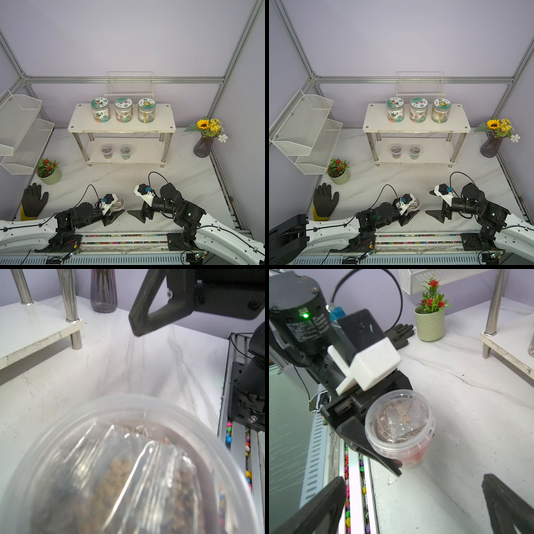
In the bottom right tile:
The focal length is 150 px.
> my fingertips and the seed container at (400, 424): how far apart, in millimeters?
57 millimeters
